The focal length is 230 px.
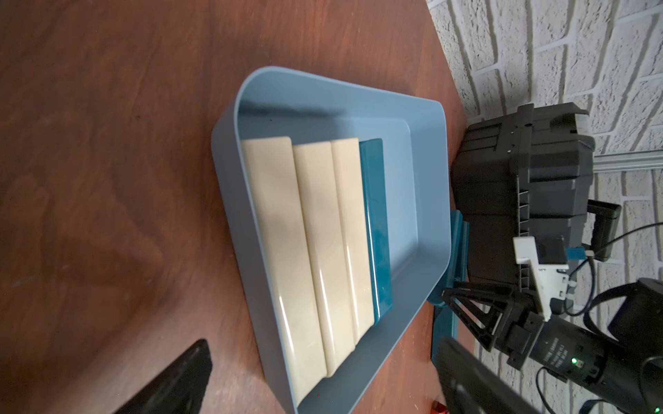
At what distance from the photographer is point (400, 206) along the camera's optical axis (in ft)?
0.928

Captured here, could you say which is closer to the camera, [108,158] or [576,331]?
[108,158]

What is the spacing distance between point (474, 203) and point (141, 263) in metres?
0.494

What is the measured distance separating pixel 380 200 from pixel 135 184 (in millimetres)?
147

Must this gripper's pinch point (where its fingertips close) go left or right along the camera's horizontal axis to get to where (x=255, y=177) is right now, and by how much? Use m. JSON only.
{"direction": "left", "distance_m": 0.032}

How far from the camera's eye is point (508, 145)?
1.297 feet

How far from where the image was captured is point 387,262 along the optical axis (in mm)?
193

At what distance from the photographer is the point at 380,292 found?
186mm

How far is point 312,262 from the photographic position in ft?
0.431

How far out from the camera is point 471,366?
0.074 m

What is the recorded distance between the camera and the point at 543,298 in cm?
28.6

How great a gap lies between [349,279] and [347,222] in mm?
38

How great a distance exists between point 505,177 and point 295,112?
1.258 ft

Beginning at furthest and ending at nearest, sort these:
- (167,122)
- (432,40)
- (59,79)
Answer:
1. (432,40)
2. (167,122)
3. (59,79)

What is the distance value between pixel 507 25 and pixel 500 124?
0.510 feet

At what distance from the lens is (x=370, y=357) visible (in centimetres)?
18.2

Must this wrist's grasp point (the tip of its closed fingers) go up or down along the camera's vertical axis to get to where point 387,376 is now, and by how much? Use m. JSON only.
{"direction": "down", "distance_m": 0.131}

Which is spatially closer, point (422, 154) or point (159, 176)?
point (159, 176)

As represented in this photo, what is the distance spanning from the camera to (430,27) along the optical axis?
0.345 meters

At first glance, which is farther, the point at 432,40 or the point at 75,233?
the point at 432,40

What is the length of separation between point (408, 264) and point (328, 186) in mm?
210

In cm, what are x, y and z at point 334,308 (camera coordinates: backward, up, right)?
(-14.5, -5.7, 0.4)

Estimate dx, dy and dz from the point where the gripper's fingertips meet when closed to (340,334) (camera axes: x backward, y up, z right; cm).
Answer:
(-5.6, -2.5, 0.8)

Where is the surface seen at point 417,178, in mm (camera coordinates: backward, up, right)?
(-305, 39, 118)

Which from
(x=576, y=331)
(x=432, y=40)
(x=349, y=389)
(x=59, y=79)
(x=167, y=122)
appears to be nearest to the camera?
(x=59, y=79)

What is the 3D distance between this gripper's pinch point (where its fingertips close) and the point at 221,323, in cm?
6.5

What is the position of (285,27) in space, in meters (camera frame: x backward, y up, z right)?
(-0.154, 0.114, -0.028)
